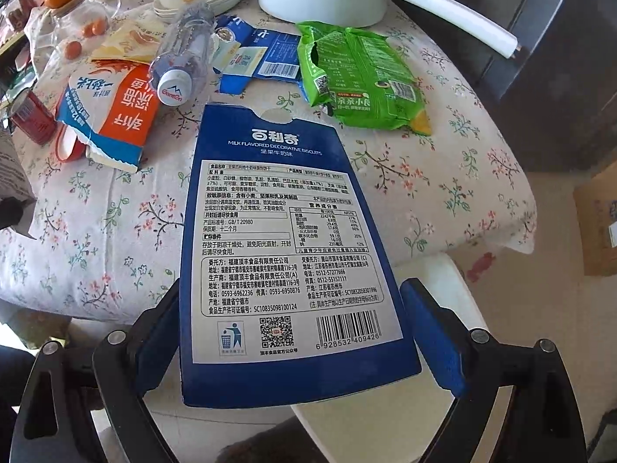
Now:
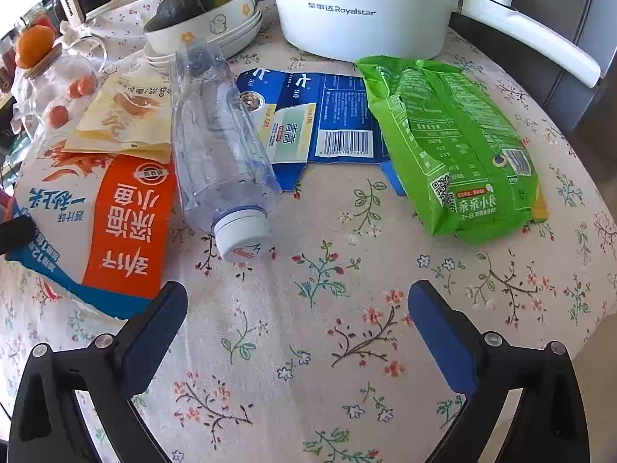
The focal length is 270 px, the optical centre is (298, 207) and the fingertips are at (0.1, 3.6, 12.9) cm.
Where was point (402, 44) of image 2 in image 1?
[337, 16]
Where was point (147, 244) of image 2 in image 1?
[144, 111]
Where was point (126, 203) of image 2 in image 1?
[137, 87]
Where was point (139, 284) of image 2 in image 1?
[133, 135]
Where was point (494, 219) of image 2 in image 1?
[368, 115]
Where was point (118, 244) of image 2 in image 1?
[126, 110]
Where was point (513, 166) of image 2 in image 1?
[394, 90]
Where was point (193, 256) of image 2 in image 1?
[170, 128]
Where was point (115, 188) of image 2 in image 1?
[133, 80]
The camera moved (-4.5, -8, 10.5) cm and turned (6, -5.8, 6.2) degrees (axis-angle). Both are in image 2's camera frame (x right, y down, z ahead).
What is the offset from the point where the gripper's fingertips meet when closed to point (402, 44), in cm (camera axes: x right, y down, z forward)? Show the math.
Same point in image 1: (337, 16)
Lens distortion: too large to triangulate
Estimated depth ≈ 22.2 cm
Right of the camera ≈ 10.4 cm
Down from the camera ≈ -16.4 cm
From the fingertips = (right, down, depth) − fingertips = (10.4, -16.4, 22.2) − (0.1, 3.6, 12.9) = (10.3, -20.0, 9.3) cm
Between the fingers? no
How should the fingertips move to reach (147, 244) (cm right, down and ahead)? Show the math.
Same point in image 1: (144, 111)
Lens distortion: too large to triangulate
Estimated depth ≈ 14.9 cm
Right of the camera ≈ -9.5 cm
Down from the camera ≈ 2.4 cm
From the fingertips = (right, down, depth) − fingertips = (-9.5, 2.4, 14.9) − (0.1, 3.6, 12.9) = (-9.6, -1.2, 2.0) cm
Between the fingers? no
